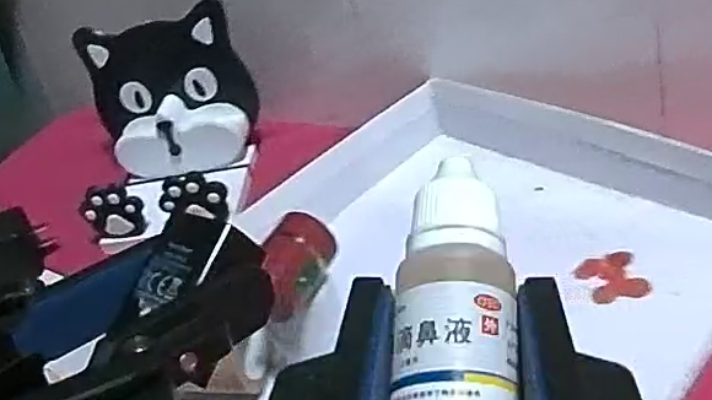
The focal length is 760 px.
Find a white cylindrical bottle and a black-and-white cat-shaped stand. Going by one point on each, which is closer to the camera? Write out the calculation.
White cylindrical bottle: at (456, 344), depth ≈ 10.7 cm
Black-and-white cat-shaped stand: at (176, 95), depth ≈ 50.6 cm
Comparison: 10.7 < 50.6
Closer: white cylindrical bottle
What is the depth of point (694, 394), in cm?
29.8
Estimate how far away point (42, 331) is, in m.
0.17
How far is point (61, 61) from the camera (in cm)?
65.4
